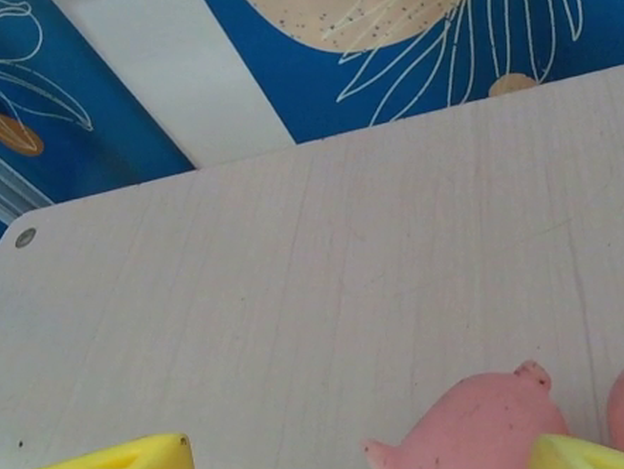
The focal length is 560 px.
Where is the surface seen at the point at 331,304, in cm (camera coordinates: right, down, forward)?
(0.6, 2.1, 16.8)

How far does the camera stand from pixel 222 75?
0.446 m

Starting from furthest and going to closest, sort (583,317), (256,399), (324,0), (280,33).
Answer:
(280,33), (324,0), (256,399), (583,317)

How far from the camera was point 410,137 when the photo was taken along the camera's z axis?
198 mm

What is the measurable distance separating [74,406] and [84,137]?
17.04 inches

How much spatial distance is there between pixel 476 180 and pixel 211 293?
0.097 metres

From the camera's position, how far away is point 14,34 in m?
0.477

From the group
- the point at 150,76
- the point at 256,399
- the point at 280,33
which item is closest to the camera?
the point at 256,399

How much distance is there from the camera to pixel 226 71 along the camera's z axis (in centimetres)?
44.2

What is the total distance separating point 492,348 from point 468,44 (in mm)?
276

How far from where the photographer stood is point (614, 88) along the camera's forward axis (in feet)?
0.556

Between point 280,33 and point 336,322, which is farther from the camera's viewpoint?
point 280,33

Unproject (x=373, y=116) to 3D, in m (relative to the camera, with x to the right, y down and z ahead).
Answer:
(0.048, -0.091, 0.435)

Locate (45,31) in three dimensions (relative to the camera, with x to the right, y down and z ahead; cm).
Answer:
(-21.0, -16.0, 46.3)

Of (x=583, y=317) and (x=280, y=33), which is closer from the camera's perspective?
(x=583, y=317)

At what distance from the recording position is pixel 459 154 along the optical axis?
18.2cm

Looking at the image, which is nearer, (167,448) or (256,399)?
(167,448)

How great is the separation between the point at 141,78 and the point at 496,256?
40.0 centimetres

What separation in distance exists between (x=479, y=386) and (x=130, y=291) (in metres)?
0.149

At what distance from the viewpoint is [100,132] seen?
1.809 feet

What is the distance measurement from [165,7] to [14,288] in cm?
24.3

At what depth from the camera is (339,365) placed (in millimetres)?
153

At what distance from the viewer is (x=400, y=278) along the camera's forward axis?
16.2 centimetres
